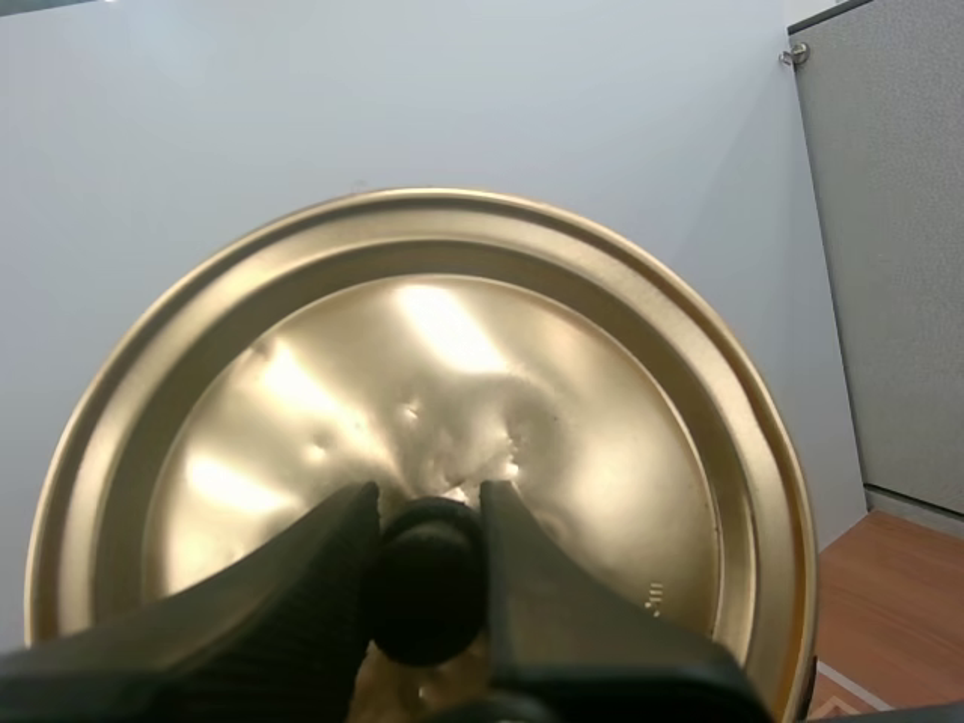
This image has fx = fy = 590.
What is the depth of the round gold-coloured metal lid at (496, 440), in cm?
13.3
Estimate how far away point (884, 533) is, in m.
0.771
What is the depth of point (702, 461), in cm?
13.9
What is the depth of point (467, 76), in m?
0.480
